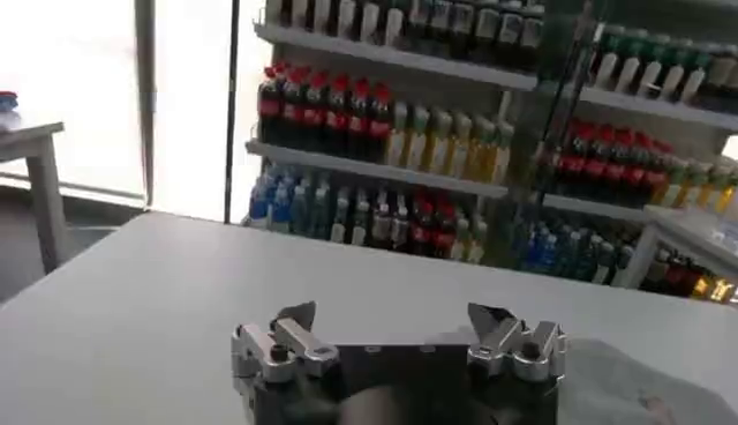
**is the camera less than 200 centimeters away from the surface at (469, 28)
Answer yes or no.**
yes

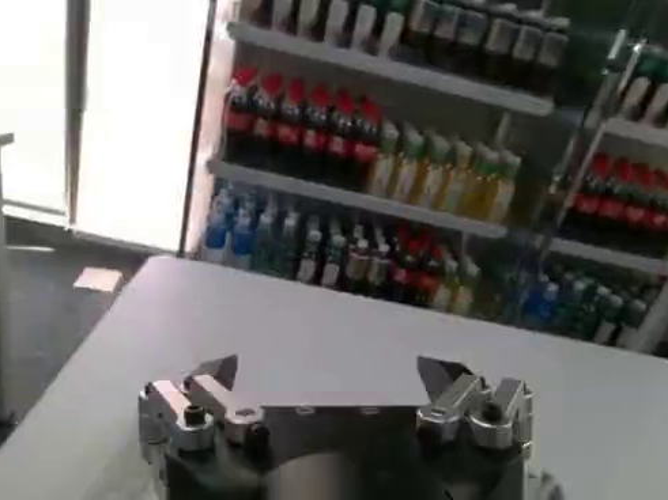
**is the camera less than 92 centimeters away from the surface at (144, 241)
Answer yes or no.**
no

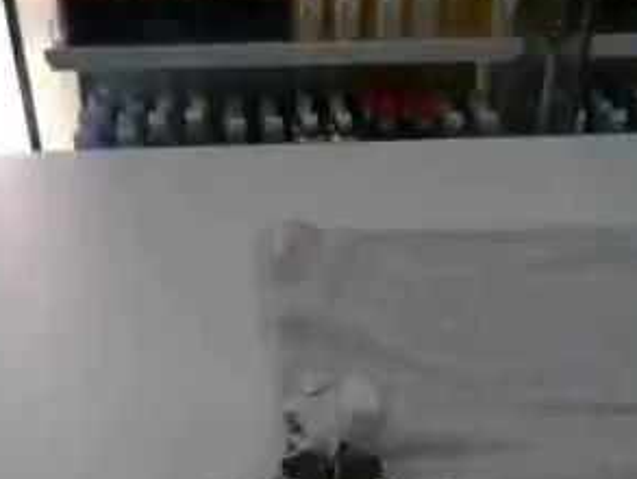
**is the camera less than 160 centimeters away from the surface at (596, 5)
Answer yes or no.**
yes

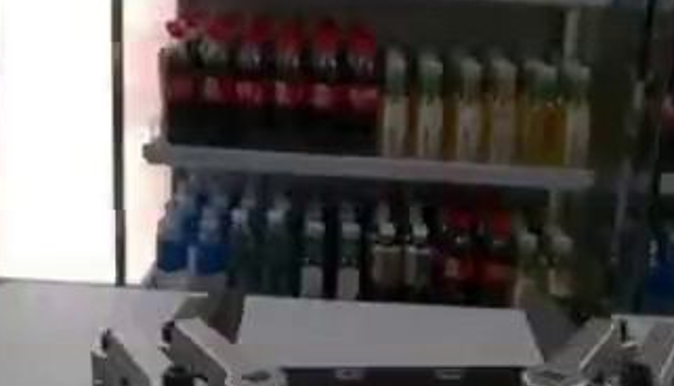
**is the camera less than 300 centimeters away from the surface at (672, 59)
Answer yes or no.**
yes

